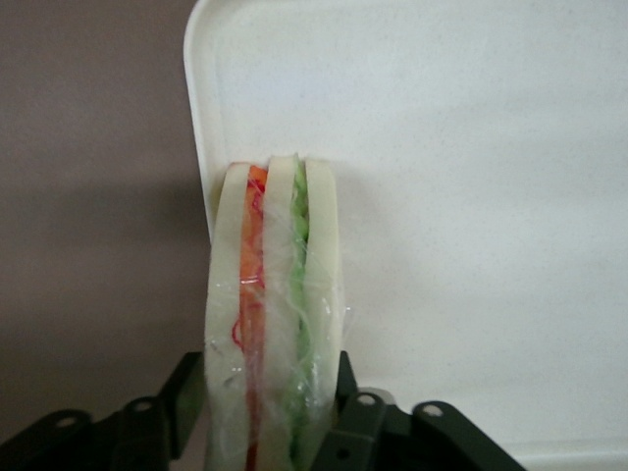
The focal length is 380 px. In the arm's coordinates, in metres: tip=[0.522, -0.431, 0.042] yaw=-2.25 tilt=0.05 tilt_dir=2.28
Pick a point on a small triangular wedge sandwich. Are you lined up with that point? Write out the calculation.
Small triangular wedge sandwich: at (275, 315)
Spot straight below the gripper: (288, 362)
Gap right in the picture ≈ -0.001 m
Gap up in the picture ≈ 0.034 m
Picture right, in the arm's axes = (cos(yaw), sin(yaw)) = (cos(-2.25), sin(-2.25)) = (-0.628, -0.778)
Picture up, in the arm's axes = (-sin(yaw), cos(yaw)) = (0.778, -0.628)
Move = gap right × picture right + gap up × picture up = -0.001 × (-0.628, -0.778) + 0.034 × (0.778, -0.628) = (0.027, -0.021) m
Target = tip + move = (0.522, -0.431) + (0.027, -0.021) = (0.549, -0.452) m
Length of the move = √(0.027² + (-0.021)²) = 0.034 m
Lined up (within 0.02 m)? 0.034 ≥ 0.02, so no
